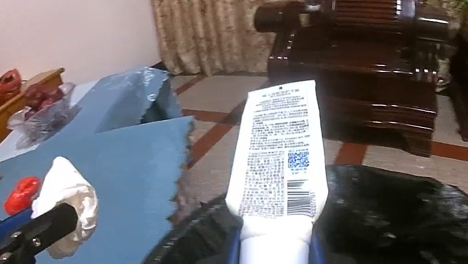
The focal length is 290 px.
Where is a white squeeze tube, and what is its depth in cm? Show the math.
Position in the image: (278, 188)
Endpoints: (226, 198), (327, 187)
Size in pixels = sqrt((327 - 226)**2 + (198 - 187)**2) = 102 px
Real size ~ 4.6 cm
Distance = focal length * real size / size in pixels = 290 * 4.6 / 102 = 13.1 cm
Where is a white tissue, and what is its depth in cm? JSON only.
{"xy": [63, 184], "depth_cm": 14.4}
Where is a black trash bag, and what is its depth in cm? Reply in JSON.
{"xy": [413, 232], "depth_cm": 26.2}
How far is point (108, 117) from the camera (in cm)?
69.3
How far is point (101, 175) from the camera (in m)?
0.431
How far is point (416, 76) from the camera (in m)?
1.002
